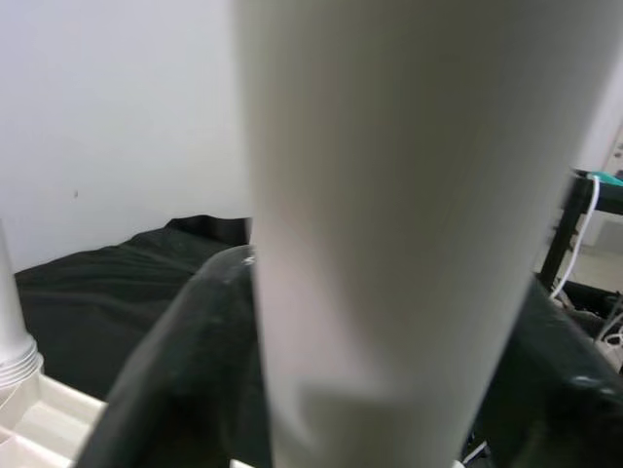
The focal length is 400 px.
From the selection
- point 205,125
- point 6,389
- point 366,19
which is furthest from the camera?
point 205,125

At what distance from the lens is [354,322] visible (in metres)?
0.071

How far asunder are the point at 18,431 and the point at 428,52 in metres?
0.426

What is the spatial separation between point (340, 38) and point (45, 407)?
418 mm

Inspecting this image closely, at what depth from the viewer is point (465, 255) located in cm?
6.5

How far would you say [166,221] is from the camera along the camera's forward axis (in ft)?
2.598

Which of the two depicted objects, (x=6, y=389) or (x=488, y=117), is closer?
(x=488, y=117)

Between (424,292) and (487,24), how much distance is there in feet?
0.133

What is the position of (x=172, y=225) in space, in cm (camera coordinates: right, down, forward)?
(-28.4, -1.7, 78.3)

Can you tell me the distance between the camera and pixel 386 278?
0.067m

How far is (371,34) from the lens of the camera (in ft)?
0.174

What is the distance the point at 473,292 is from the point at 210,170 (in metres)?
0.834

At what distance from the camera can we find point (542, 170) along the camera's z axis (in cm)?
6.1

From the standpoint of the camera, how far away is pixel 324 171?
6.4cm

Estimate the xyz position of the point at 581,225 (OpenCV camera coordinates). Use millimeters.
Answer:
(527, -17, 780)

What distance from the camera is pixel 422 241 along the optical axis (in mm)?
64

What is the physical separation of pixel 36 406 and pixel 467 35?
0.428m

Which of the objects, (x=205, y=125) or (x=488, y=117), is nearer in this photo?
(x=488, y=117)

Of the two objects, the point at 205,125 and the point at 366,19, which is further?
the point at 205,125

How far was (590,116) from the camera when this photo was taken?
0.207ft

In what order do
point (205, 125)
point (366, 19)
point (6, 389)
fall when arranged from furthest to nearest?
point (205, 125)
point (6, 389)
point (366, 19)

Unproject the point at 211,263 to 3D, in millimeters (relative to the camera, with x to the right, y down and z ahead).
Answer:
(-23, 7, 88)

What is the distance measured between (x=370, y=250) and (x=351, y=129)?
2.0cm
